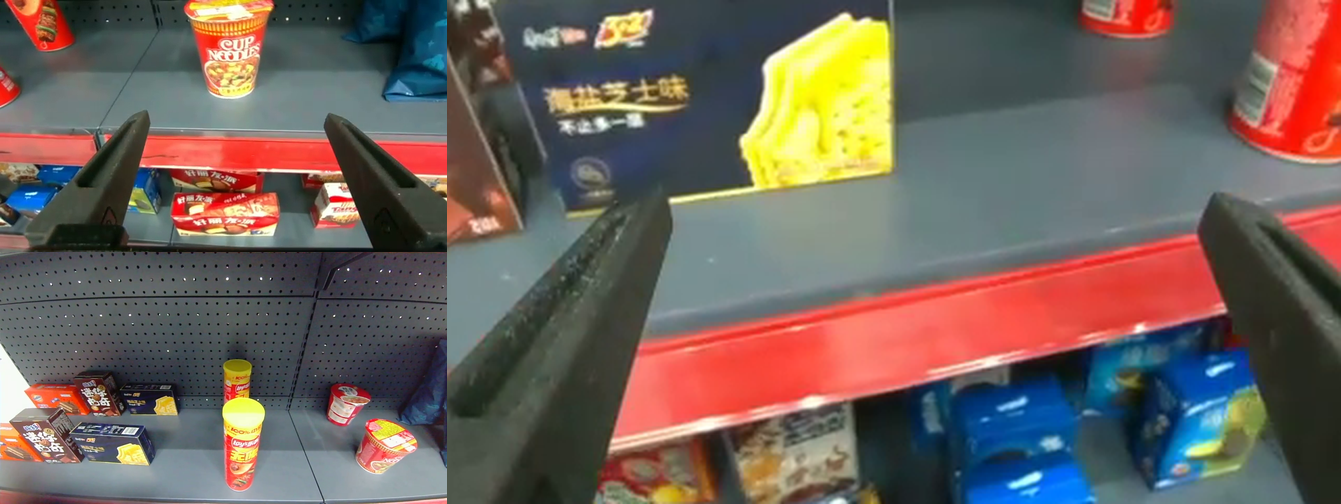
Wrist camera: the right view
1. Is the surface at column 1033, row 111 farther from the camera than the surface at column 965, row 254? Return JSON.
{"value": true}
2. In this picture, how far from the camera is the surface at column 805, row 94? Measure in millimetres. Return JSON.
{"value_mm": 314}
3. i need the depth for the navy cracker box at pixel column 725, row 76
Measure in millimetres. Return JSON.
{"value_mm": 299}
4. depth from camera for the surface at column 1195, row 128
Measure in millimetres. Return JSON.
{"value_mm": 397}
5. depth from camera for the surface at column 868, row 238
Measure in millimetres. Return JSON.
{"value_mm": 315}
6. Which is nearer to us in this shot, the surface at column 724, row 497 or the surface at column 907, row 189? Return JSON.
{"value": "surface at column 907, row 189"}
